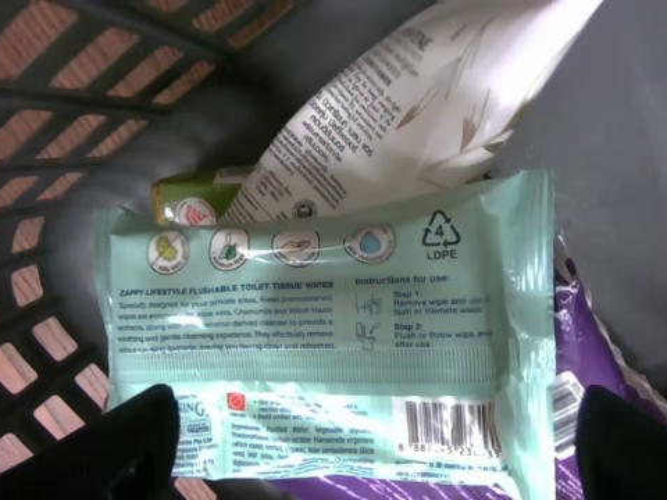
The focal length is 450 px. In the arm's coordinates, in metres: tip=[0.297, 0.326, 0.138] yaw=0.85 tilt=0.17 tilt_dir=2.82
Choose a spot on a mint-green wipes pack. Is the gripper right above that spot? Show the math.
Mint-green wipes pack: pixel (341, 320)
Where the gripper would land: (371, 365)
Offset right in the image ≈ -0.008 m
Offset up in the image ≈ 0.010 m
Image right, in the arm's axes = (cos(yaw), sin(yaw)) = (cos(0.85), sin(0.85)) = (0.660, 0.751)
Image up, in the arm's axes = (-sin(yaw), cos(yaw)) = (-0.751, 0.660)
Move = offset right · image right + offset up · image up = -0.008 · (0.660, 0.751) + 0.010 · (-0.751, 0.660) = (-0.013, 0.001) m
Target = tip + move = (0.297, 0.326) + (-0.013, 0.001) = (0.284, 0.327) m
Distance to move = √((-0.013)² + 0.001²) = 0.013 m
Lined up (within 0.02 m)? 0.013 < 0.02, so yes
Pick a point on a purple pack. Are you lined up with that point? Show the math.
Purple pack: pixel (591, 347)
Where the gripper would land: (371, 365)
Offset right in the image ≈ 0.060 m
Offset up in the image ≈ -0.002 m
Image right, in the arm's axes = (cos(yaw), sin(yaw)) = (cos(0.85), sin(0.85)) = (0.660, 0.751)
Image up, in the arm's axes = (-sin(yaw), cos(yaw)) = (-0.751, 0.660)
Move = offset right · image right + offset up · image up = 0.060 · (0.660, 0.751) + (-0.002) · (-0.751, 0.660) = (0.041, 0.044) m
Target = tip + move = (0.297, 0.326) + (0.041, 0.044) = (0.338, 0.370) m
Distance to move = √(0.041² + 0.044²) = 0.060 m
Lined up (within 0.02 m)? 0.060 ≥ 0.02, so no
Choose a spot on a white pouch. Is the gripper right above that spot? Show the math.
White pouch: pixel (396, 111)
Where the gripper would land: (371, 365)
Offset right in the image ≈ 0.005 m
Offset up in the image ≈ 0.060 m
Image right, in the arm's axes = (cos(yaw), sin(yaw)) = (cos(0.85), sin(0.85)) = (0.660, 0.751)
Image up, in the arm's axes = (-sin(yaw), cos(yaw)) = (-0.751, 0.660)
Move = offset right · image right + offset up · image up = 0.005 · (0.660, 0.751) + 0.060 · (-0.751, 0.660) = (-0.042, 0.043) m
Target = tip + move = (0.297, 0.326) + (-0.042, 0.043) = (0.255, 0.369) m
Distance to move = √((-0.042)² + 0.043²) = 0.060 m
Lined up (within 0.02 m)? 0.060 ≥ 0.02, so no
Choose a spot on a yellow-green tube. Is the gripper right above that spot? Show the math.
Yellow-green tube: pixel (195, 202)
Where the gripper would land: (371, 365)
Offset right in the image ≈ -0.070 m
Offset up in the image ≈ 0.029 m
Image right, in the arm's axes = (cos(yaw), sin(yaw)) = (cos(0.85), sin(0.85)) = (0.660, 0.751)
Image up, in the arm's axes = (-sin(yaw), cos(yaw)) = (-0.751, 0.660)
Move = offset right · image right + offset up · image up = -0.070 · (0.660, 0.751) + 0.029 · (-0.751, 0.660) = (-0.068, -0.033) m
Target = tip + move = (0.297, 0.326) + (-0.068, -0.033) = (0.229, 0.293) m
Distance to move = √((-0.068)² + (-0.033)²) = 0.076 m
Lined up (within 0.02 m)? 0.076 ≥ 0.02, so no
